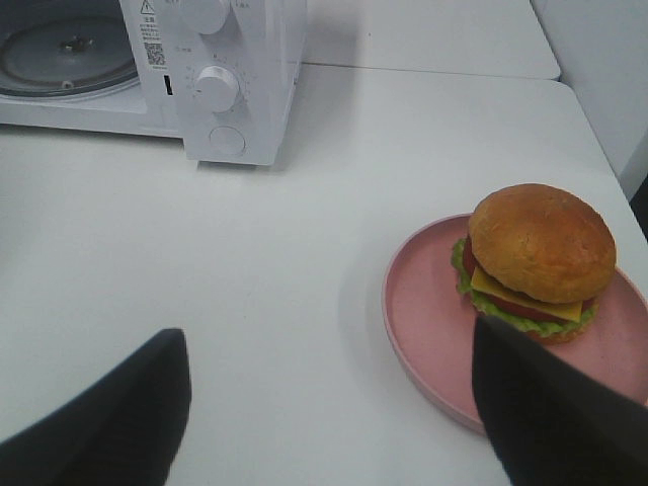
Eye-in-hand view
**how far sideways is the burger near (539,255) from the tool tip
(Unit: inches) Number only. Use signs: + is right.**
5.9

**how far sideways is the salmon-pink plate near (425,315) from the tool tip
(Unit: inches) Number only. Count right as positive.**
3.3

**Project the fingertip-to-salmon-pink plate near (425,315) vector onto the approach axis: how long is it in inches? Number only.**
10.5

**How much does the wrist need to advance for the fingertips to be even with the burger near (539,255) in inches? Number only.**
8.9

